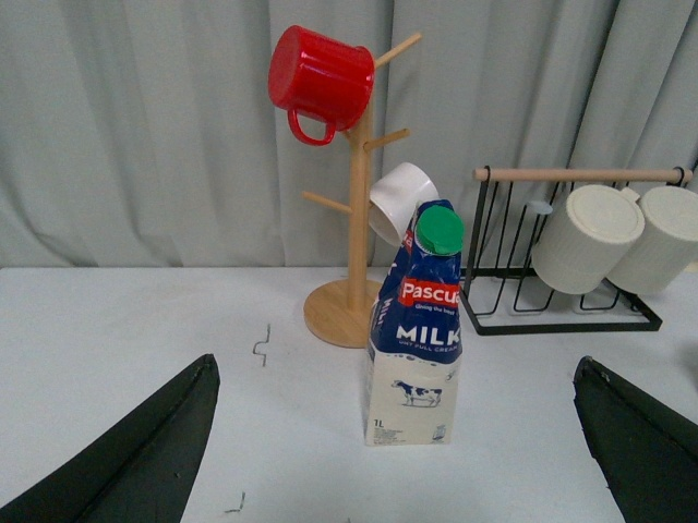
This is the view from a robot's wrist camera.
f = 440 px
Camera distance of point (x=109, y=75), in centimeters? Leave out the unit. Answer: 46.3
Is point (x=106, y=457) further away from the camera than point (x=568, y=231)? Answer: No
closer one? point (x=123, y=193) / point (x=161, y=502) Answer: point (x=161, y=502)
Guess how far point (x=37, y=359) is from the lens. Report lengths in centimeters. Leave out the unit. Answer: 46.8
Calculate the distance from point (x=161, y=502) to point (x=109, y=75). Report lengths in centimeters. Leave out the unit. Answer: 51.1
